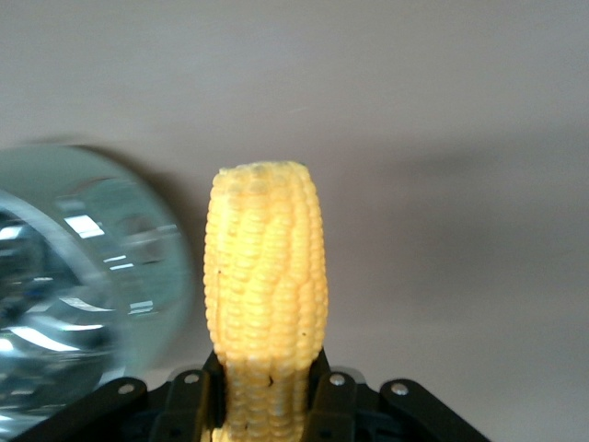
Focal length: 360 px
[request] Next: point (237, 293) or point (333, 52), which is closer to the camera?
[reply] point (237, 293)
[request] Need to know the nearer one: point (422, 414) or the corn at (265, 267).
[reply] point (422, 414)
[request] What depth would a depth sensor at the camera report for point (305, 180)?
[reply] 13.2 cm
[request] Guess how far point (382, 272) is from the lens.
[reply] 36.4 cm
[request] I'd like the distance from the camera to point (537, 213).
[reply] 32.8 cm
